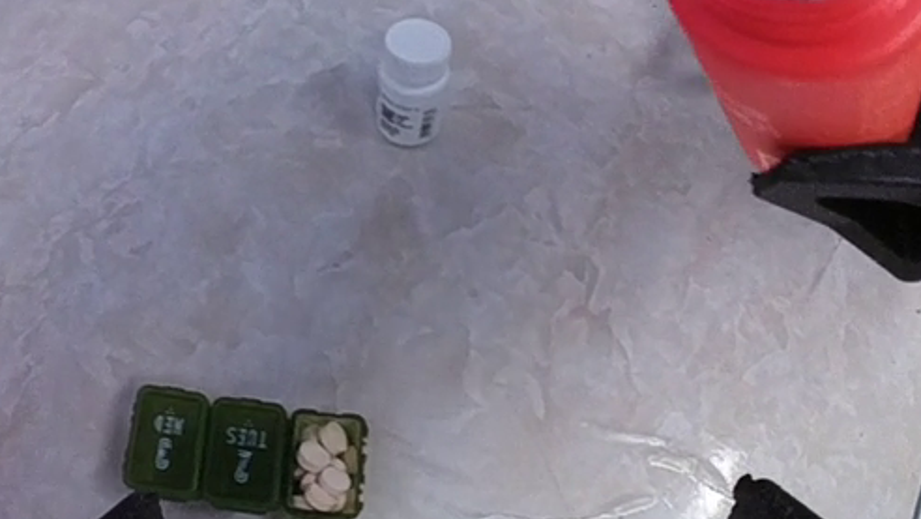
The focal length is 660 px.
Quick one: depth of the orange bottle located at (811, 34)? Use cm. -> 8.6 cm
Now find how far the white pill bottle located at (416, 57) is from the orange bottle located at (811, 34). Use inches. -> 8.2 in
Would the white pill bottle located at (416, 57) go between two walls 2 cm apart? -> Nope
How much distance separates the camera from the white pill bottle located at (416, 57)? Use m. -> 0.281 m
